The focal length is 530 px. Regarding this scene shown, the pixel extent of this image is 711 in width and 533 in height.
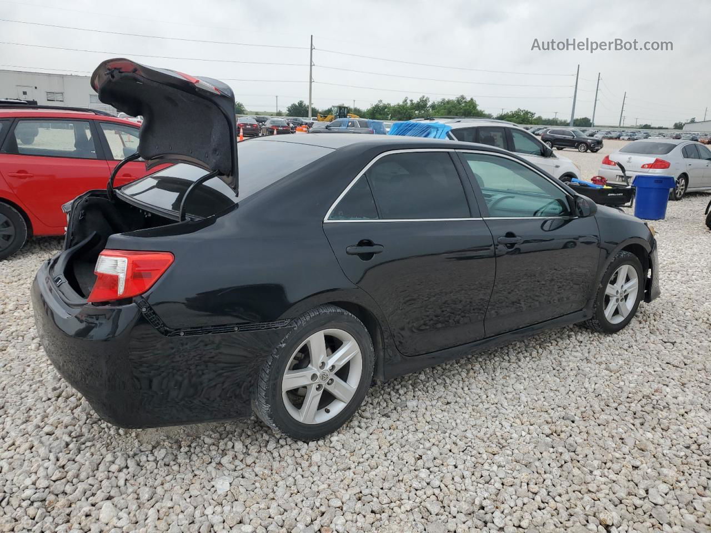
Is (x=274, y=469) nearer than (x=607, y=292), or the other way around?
(x=274, y=469)

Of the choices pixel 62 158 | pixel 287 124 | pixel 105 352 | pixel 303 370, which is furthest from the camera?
pixel 287 124

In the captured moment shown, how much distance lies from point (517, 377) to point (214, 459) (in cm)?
206

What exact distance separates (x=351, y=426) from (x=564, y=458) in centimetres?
113

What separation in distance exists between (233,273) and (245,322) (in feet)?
0.75

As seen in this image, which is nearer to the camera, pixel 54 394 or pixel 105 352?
pixel 105 352

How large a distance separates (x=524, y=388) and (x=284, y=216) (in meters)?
2.01

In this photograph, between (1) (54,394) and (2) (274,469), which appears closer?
(2) (274,469)

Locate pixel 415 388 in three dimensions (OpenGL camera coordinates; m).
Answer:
(0.39, -0.78, -3.43)

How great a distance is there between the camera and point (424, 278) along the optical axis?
2.98 metres

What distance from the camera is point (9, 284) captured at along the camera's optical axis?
5.04 metres

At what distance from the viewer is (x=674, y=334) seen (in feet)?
14.7

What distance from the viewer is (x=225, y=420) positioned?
252 centimetres

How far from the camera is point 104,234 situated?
10.5 feet

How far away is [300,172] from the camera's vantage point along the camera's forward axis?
2732 mm

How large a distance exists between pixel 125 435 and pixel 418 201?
2036 millimetres

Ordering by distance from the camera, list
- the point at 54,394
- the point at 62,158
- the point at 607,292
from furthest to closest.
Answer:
1. the point at 62,158
2. the point at 607,292
3. the point at 54,394

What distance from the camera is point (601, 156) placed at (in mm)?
32250

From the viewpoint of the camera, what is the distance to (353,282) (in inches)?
105

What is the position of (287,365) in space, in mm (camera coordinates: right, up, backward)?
(-323, -467, -2535)

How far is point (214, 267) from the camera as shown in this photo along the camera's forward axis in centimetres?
231

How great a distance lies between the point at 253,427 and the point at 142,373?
86 centimetres

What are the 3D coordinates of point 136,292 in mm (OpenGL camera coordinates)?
(-903, -106, -2203)
